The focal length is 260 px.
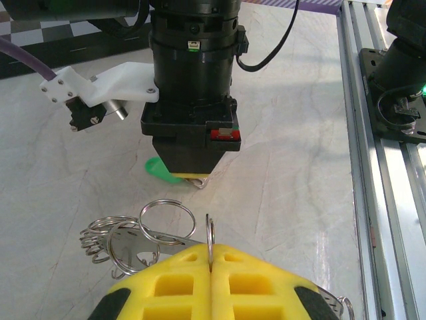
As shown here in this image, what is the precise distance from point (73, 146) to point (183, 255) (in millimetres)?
267

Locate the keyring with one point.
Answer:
[116,242]

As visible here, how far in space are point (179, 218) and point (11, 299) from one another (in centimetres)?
14.5

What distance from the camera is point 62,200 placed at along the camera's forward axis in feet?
0.843

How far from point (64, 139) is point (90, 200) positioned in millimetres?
97

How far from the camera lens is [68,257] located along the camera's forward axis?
0.735ft

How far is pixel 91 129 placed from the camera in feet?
1.029

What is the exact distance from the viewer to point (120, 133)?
0.312 meters

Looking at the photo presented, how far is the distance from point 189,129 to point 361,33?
1.579 ft

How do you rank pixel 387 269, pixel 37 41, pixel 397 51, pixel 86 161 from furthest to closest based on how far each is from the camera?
1. pixel 37 41
2. pixel 397 51
3. pixel 86 161
4. pixel 387 269

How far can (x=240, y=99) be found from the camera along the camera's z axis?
0.356 metres

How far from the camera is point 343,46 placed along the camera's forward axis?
454mm

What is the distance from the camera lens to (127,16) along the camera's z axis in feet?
0.438

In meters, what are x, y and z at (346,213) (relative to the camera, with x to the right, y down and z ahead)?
(0.135, 0.052, 0.256)

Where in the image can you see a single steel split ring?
(210, 229)

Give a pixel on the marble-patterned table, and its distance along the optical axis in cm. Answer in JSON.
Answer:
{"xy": [299, 167], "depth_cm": 28.9}

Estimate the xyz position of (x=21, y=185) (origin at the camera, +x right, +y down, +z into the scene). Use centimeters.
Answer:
(-19.3, 2.5, 26.6)

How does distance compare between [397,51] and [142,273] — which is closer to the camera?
[142,273]

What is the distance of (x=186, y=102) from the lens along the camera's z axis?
17.9 centimetres

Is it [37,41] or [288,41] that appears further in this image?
[288,41]
